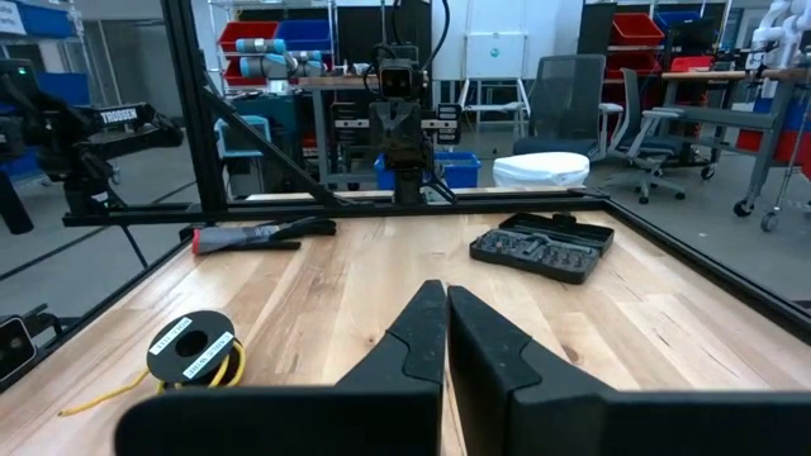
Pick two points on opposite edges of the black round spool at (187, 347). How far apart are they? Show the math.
True span ~ 6.7 cm
Opposite edges: (150, 347), (232, 347)
Apparent span = 232 - 150 = 82 px
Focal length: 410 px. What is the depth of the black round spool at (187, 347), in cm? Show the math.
Distance from the camera = focal length * true span / apparent span = 410 * 6.7 / 82 = 33.5 cm
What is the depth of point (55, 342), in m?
0.41
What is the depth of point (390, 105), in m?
0.56
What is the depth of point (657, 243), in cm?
60.4
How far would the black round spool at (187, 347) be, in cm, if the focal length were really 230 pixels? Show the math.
Distance from the camera = focal length * true span / apparent span = 230 * 6.7 / 82 = 18.8 cm
